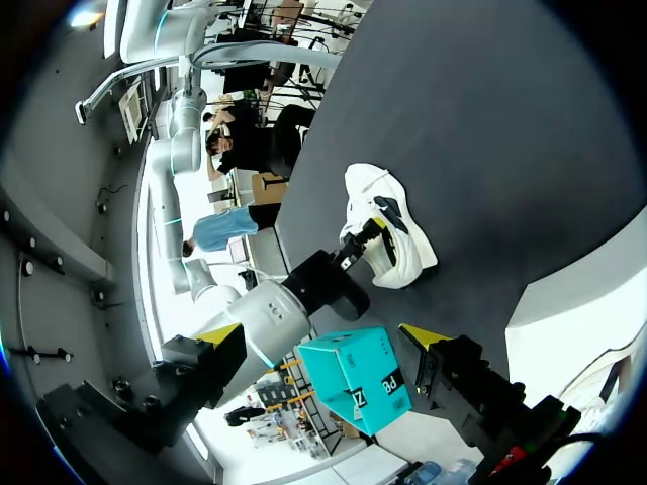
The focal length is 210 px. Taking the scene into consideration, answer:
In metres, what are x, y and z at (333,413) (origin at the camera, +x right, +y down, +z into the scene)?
(0.187, 2.710, 2.704)

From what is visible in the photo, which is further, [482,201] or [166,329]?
[166,329]

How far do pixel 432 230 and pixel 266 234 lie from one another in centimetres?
347.5

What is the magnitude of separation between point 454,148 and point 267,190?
9.785 feet

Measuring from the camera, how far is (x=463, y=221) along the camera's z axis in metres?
0.293

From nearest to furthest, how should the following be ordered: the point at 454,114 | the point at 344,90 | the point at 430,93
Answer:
the point at 454,114 < the point at 430,93 < the point at 344,90

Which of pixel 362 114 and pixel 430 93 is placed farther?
pixel 362 114

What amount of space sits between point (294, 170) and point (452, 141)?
69.1 centimetres

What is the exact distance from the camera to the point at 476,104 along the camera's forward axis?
0.672 feet

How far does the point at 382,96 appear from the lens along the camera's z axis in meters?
0.364

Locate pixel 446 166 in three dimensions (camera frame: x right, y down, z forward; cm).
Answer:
(21.0, -13.7, 29.6)

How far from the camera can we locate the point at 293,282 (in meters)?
0.277

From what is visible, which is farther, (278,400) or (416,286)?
(278,400)

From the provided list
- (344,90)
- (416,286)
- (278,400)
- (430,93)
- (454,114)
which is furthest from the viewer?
(278,400)

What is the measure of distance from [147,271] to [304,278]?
3333mm

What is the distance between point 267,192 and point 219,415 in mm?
3561

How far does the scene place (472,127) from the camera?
229 mm

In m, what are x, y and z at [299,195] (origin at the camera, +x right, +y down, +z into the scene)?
(-0.090, -0.214, 0.858)

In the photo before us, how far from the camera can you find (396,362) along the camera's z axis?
50.2cm

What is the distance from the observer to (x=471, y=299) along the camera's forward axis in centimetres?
29.6

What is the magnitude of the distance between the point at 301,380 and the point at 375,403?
3107 mm

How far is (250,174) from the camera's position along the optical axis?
3691 millimetres

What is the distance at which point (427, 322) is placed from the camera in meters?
0.397
